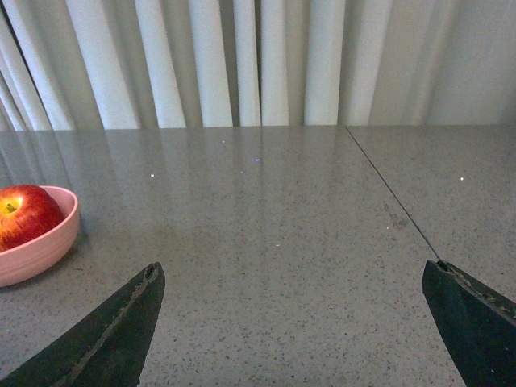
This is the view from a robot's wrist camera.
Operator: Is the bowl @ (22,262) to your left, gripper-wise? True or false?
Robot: true
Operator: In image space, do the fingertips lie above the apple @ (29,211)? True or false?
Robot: False.
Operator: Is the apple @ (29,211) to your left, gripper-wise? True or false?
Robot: true
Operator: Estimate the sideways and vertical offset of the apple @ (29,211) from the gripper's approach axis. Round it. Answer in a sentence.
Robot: The alignment correction needed for the apple @ (29,211) in the tool frame is 0.24 metres to the left and 0.10 metres down.
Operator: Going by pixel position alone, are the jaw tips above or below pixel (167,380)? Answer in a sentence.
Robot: In the picture, the jaw tips are above pixel (167,380).
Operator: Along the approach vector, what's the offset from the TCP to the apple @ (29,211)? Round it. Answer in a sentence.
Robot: Measured along the approach axis, the fingertips are short of the apple @ (29,211) by 0.19 metres.
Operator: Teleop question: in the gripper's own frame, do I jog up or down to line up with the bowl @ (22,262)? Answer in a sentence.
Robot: To aim directly at the bowl @ (22,262), the end effector must shift, in its own frame, down.
